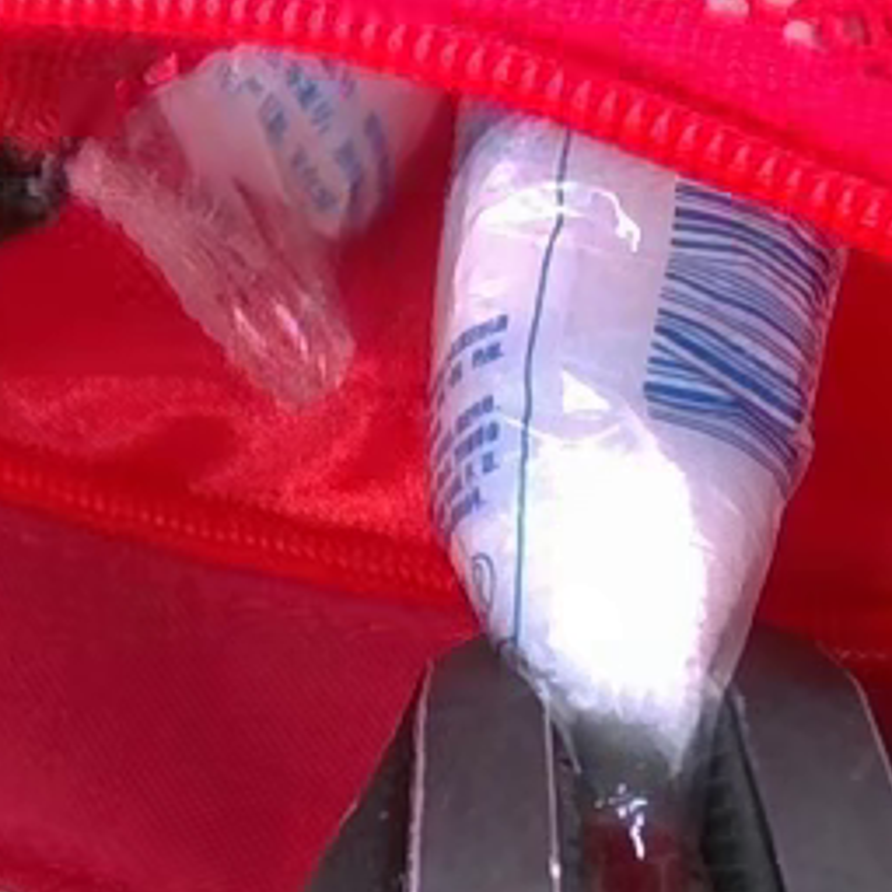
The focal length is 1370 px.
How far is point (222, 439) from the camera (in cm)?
11.4
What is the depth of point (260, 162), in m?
0.09
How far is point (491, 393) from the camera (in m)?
0.08
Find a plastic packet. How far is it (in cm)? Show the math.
Position in the image: (253, 162)
Edge pixels: (81, 149), (338, 240)
Size in the image = √((338 - 81)² + (240 - 149)²) = 273 px
Real size ≈ 1.9 cm
Distance from the camera = focal length · real size / size in the image = 1370 · 1.9 / 273 = 9.5 cm
